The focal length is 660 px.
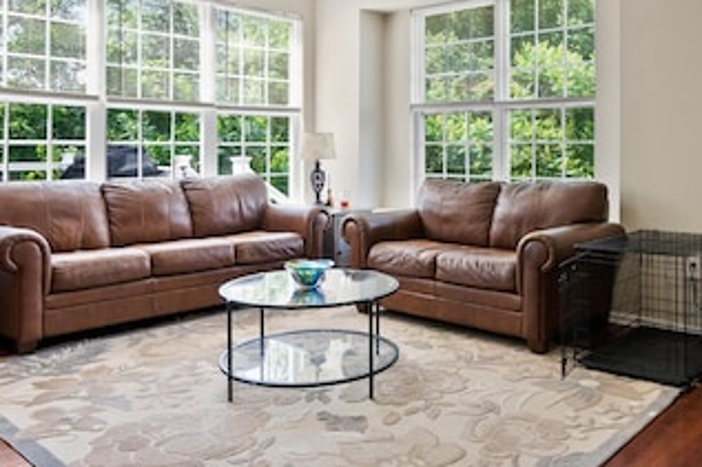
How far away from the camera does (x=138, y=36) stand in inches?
203

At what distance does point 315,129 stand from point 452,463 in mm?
4278

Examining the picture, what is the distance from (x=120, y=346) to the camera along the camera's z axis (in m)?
4.04

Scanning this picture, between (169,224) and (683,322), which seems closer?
(683,322)

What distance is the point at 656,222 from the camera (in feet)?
13.1

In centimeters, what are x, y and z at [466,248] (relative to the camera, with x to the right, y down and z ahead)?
(80, 9, 444)

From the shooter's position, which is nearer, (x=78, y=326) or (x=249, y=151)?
(x=78, y=326)

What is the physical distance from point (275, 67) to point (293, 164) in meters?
0.92

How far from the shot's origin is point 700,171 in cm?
375

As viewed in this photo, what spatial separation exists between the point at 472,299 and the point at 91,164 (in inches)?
118

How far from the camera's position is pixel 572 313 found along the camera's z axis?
3838mm

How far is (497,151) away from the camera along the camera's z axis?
515 centimetres

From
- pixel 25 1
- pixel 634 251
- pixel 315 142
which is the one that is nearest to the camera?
pixel 634 251

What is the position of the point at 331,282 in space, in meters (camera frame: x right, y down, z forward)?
(-0.09, 0.24, 3.53)

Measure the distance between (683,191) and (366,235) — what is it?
2066 millimetres

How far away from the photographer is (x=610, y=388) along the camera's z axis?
3.14 m

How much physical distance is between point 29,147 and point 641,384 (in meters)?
4.21

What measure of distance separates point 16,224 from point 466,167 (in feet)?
10.6

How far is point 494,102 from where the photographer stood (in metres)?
5.09

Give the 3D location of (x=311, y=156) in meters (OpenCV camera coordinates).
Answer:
(-0.32, -0.68, 5.71)

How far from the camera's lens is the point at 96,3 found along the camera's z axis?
491 cm

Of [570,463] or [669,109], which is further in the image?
[669,109]

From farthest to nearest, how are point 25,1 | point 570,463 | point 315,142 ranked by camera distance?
1. point 315,142
2. point 25,1
3. point 570,463
